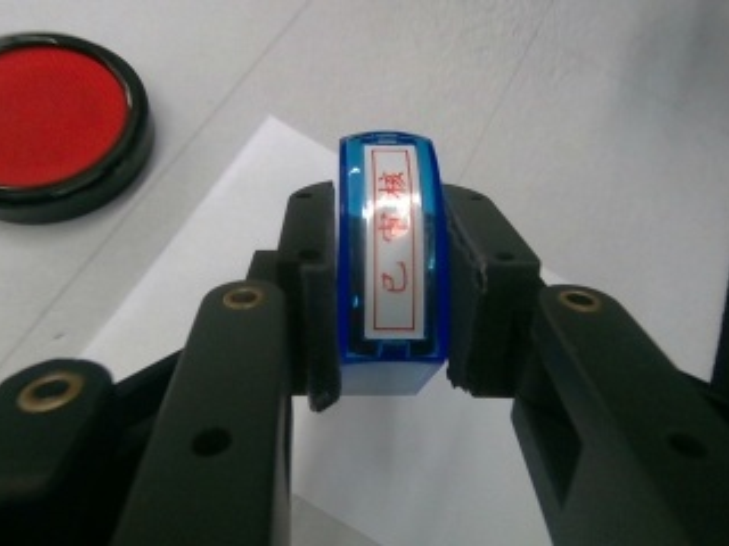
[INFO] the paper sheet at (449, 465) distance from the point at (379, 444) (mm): 22
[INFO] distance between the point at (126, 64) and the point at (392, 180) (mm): 132
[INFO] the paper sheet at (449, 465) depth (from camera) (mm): 147
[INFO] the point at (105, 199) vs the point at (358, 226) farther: point at (105, 199)
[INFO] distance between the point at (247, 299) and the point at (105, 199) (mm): 107
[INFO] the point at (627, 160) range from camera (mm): 204
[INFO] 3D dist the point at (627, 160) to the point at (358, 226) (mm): 165
